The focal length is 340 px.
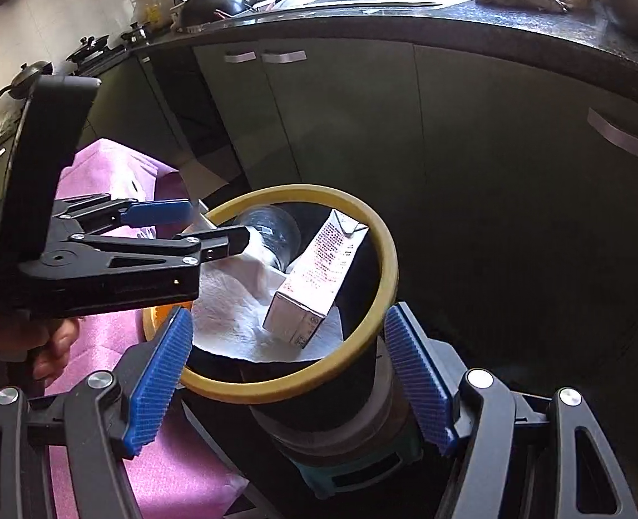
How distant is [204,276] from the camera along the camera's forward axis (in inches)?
10.44

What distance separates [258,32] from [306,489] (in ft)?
3.340

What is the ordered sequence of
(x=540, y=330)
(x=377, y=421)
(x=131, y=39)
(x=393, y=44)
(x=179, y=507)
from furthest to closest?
(x=131, y=39)
(x=540, y=330)
(x=377, y=421)
(x=393, y=44)
(x=179, y=507)

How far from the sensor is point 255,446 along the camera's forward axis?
0.776m

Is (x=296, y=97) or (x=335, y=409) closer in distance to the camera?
(x=335, y=409)

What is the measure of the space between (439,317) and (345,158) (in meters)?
0.428

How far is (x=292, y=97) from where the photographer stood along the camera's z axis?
66.3 centimetres

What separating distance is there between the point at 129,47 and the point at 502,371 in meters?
2.150

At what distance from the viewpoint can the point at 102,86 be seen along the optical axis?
1.348m

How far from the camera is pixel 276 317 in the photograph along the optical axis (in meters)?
0.243

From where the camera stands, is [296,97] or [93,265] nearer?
[93,265]

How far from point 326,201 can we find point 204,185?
138.3cm

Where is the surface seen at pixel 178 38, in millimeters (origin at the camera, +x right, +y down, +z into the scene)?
(-453, -725, 887)

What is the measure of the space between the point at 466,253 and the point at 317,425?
1.228 ft

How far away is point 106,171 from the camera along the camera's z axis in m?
0.402

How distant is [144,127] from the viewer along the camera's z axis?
5.299 ft

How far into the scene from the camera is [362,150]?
60.7 cm

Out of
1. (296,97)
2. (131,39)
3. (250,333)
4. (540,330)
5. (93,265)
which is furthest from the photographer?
(131,39)

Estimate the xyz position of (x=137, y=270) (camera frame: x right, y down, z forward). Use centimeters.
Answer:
(-7.7, 0.6, 13.1)

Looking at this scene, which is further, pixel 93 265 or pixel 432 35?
pixel 432 35

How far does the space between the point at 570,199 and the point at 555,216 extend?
0.038m

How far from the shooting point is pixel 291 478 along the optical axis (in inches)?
27.78

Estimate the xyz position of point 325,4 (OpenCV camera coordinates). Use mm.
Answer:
(24, -459, 497)
